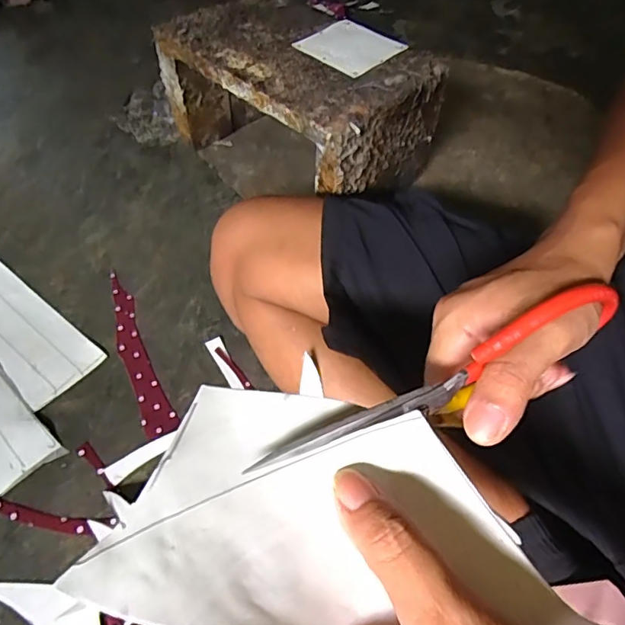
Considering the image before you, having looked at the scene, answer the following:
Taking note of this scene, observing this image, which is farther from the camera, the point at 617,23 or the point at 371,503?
the point at 617,23

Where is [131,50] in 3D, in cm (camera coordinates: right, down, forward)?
(-33.6, -48.8, 89.9)

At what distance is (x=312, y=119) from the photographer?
1.619ft

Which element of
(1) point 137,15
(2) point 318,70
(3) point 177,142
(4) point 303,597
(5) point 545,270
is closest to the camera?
(4) point 303,597

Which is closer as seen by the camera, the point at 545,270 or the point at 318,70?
the point at 545,270

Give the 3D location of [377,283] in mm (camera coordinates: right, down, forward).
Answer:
(52, -24, 388)

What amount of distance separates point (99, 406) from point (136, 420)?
41mm

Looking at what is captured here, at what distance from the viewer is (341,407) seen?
9.17 inches

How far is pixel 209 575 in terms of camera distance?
0.185 metres

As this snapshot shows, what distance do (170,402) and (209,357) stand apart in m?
0.057

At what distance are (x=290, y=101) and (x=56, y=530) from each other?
0.445 meters

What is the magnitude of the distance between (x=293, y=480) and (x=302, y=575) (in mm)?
34

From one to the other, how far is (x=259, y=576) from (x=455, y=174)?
2.074ft

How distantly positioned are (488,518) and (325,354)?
21.4 centimetres

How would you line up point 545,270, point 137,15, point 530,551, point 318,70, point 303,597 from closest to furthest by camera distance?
point 303,597
point 545,270
point 530,551
point 318,70
point 137,15

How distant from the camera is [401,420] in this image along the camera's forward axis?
22.6cm

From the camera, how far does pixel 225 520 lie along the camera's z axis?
0.650ft

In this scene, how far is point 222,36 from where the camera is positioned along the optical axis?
0.584m

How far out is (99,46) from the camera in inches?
36.58

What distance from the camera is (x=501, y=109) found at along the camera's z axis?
2.578ft

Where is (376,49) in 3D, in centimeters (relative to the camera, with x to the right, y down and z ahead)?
(7.7, -31.8, 56.9)

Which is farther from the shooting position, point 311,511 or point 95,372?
point 95,372

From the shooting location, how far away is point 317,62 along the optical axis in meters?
0.552
